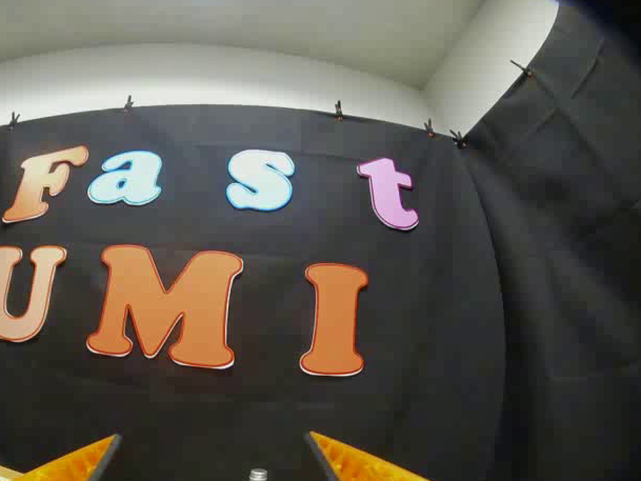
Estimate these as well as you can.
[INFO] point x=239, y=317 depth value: 0.740 m
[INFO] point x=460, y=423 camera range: 0.710 m
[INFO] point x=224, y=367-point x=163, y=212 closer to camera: point x=224, y=367
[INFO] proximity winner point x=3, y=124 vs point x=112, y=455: point x=112, y=455
